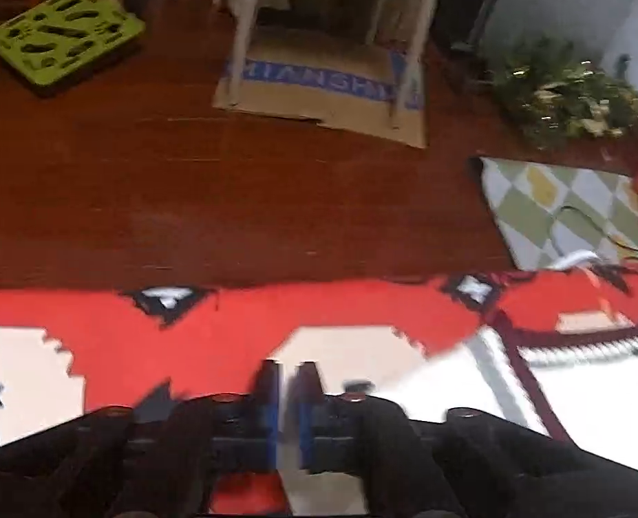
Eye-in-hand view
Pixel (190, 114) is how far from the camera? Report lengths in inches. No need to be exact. Roughly 40 in.
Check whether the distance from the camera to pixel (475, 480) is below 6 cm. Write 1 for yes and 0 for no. 0
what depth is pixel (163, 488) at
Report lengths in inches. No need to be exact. Its depth is about 3 in.
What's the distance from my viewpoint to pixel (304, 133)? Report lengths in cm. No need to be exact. Roughly 106 cm.
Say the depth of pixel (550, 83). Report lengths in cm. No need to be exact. Its depth is about 125 cm.
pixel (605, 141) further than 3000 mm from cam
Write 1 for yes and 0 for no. 0
